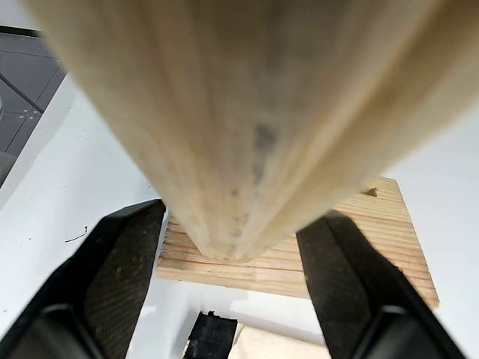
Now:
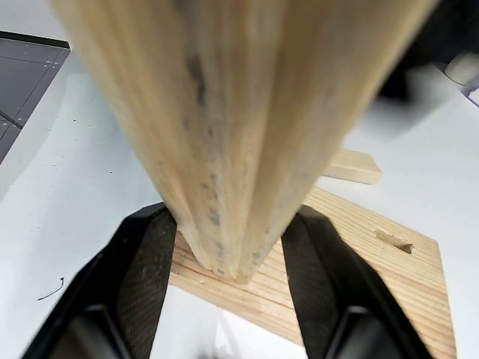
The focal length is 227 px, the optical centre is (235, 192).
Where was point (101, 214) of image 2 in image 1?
[117, 178]
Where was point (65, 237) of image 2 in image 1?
[87, 195]
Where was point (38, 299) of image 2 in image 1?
[65, 241]
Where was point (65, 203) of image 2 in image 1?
[86, 168]
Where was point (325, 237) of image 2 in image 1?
on the gripper
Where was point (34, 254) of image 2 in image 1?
[61, 207]
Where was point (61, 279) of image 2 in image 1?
[85, 227]
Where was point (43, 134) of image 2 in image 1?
[65, 111]
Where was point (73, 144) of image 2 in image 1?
[91, 120]
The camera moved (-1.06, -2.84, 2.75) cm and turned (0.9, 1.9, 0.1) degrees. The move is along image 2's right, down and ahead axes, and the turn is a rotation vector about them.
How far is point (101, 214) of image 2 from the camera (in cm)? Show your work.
Same point in image 1: (117, 178)
Lens distortion: small
Without the rotation = (117, 178) rotated by (-0.9, -1.9, -0.1) degrees = (107, 182)
Disparity in y = 182 − 214 = -32 px
Pixels from centre = 182 − 192 = -10 px
Depth = (focal length × move down − pixels from centre × move ahead) / disparity = (227 × (-2.84) − (-10) × 2.75) / (-32) = (-644.68 − (-27.5)) / (-32) = -617.18 / (-32) = 19.3 cm
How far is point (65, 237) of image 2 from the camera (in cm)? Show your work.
Same point in image 1: (87, 195)
Lens distortion: small
Without the rotation = (87, 195) rotated by (-0.9, -1.9, -0.1) degrees = (76, 199)
Disparity in y = 199 − 237 = -38 px
Pixels from centre = 199 − 192 = 7 px
Depth = (focal length × move down − pixels from centre × move ahead) / disparity = (227 × (-2.84) − 7 × 2.75) / (-38) = (-644.68 − 19.25) / (-38) = -663.93 / (-38) = 17.5 cm
